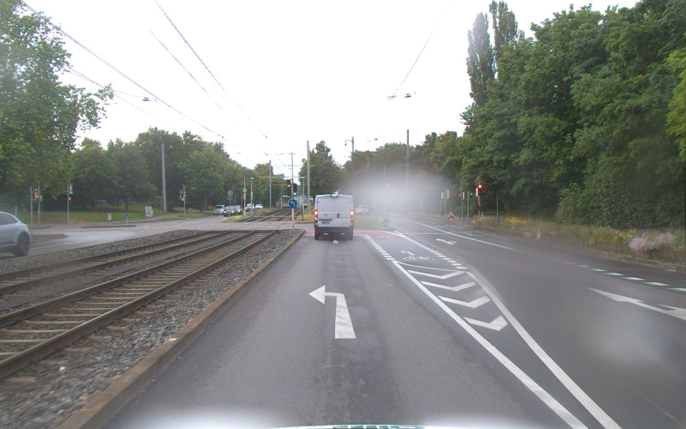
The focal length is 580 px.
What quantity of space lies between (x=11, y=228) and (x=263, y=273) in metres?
12.0

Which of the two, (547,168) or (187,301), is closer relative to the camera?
(187,301)

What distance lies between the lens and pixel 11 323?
28.6 ft

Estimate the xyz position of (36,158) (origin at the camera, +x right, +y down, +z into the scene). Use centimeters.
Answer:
(-2033, -322, 3757)

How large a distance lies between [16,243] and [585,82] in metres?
24.2

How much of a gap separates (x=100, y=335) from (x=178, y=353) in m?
2.47

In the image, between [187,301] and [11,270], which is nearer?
[187,301]

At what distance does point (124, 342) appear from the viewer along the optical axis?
6682 mm

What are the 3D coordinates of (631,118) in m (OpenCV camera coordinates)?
(11.71, -3.64, 23.92)

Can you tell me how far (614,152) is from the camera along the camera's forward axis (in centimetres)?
2683

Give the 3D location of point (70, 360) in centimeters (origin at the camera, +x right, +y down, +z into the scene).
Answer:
(-321, 164, 666)

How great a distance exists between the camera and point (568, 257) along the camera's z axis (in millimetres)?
19262

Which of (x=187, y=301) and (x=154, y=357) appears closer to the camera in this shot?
(x=154, y=357)

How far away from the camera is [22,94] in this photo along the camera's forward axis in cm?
3670

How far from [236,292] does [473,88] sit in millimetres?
61701

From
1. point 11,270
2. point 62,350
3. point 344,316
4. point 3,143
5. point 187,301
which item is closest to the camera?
point 62,350

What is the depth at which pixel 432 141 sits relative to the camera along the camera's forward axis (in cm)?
7529

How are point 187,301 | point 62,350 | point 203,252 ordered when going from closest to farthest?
point 62,350, point 187,301, point 203,252

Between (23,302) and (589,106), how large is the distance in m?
23.3

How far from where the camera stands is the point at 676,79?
69.8 feet

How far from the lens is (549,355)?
20.3ft

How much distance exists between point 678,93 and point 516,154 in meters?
18.3

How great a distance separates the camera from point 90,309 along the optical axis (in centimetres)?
1032
